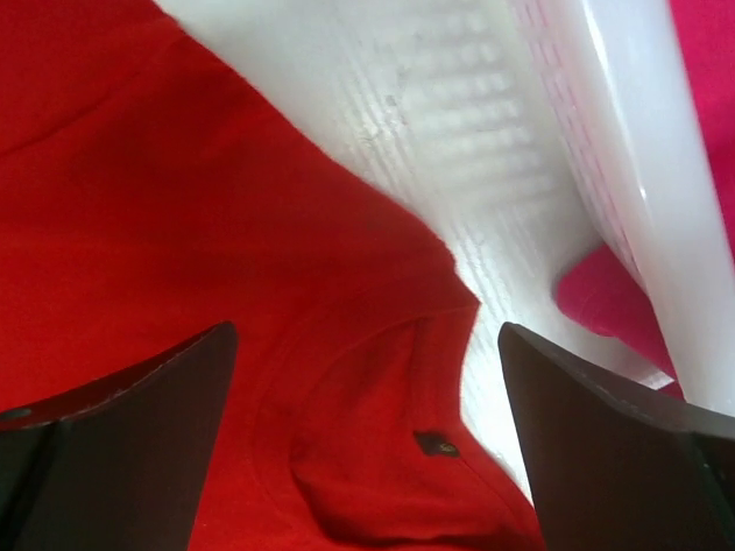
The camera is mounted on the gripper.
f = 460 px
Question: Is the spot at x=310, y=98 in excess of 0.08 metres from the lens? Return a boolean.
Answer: true

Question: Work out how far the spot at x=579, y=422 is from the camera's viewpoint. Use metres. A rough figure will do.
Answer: The depth is 0.10 metres.

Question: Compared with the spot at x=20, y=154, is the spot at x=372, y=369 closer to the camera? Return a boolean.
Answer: false

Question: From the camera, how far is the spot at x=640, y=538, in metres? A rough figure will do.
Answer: It's roughly 0.07 metres from the lens.

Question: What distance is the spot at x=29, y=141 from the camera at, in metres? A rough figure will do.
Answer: The spot at x=29, y=141 sits about 0.15 metres away.

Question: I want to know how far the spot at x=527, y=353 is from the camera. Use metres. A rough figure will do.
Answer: About 0.13 metres.

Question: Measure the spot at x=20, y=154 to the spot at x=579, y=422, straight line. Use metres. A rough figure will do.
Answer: roughly 0.19 metres

